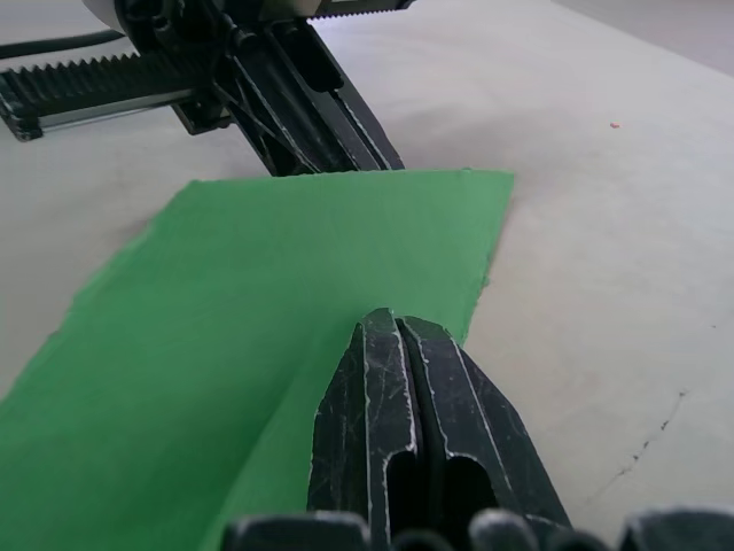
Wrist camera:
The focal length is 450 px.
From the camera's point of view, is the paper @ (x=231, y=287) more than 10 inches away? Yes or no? No.
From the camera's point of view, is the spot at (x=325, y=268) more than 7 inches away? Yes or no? No.
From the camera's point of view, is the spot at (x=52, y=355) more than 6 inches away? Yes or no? No.
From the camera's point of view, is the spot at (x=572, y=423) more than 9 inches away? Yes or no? No.
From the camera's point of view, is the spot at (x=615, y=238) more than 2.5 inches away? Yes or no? Yes.
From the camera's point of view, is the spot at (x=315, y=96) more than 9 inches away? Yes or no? No.
